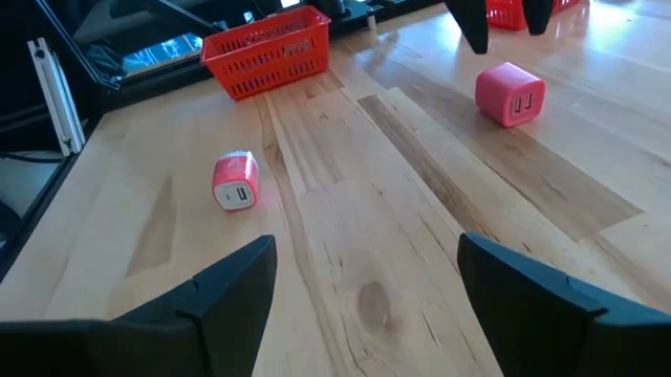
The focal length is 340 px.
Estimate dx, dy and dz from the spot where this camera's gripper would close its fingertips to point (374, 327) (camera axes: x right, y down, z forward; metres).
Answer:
(0.005, 0.050, 0.057)

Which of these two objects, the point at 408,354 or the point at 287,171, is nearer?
the point at 408,354

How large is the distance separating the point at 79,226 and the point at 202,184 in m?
0.11

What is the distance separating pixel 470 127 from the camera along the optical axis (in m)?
0.27

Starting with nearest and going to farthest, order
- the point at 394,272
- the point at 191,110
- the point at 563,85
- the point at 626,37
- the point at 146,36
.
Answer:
the point at 394,272, the point at 563,85, the point at 626,37, the point at 191,110, the point at 146,36

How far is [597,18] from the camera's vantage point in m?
0.37

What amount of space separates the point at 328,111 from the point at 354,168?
0.10 m

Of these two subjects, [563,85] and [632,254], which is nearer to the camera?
[632,254]

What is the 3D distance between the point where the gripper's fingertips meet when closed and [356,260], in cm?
9.2

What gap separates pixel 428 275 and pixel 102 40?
824 mm

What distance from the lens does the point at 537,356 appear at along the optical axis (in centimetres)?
7.1

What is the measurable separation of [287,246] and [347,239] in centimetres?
3.9

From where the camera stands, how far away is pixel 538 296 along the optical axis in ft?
0.23

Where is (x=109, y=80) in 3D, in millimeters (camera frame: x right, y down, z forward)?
(-340, -157, 491)

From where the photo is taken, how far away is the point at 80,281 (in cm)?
23.5

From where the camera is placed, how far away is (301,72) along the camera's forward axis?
16.29 inches

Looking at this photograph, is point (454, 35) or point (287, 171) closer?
point (287, 171)

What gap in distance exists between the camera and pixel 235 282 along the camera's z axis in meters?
0.07

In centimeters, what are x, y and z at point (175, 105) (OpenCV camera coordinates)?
(-22.1, -11.0, 44.7)

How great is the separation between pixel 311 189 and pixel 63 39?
0.42 m

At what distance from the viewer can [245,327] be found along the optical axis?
79 mm

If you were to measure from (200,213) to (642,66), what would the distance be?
382 mm

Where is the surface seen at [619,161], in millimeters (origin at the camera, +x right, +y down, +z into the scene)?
(173, -16, 210)

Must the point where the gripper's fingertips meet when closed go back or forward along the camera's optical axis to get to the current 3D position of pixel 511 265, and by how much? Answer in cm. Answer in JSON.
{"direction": "back", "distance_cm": 2.8}

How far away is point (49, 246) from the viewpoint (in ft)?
0.89

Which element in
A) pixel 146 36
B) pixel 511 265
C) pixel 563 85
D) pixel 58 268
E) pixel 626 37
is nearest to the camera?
pixel 511 265

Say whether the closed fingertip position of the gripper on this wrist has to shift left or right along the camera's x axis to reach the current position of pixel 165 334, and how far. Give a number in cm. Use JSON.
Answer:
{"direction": "left", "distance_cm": 3.7}
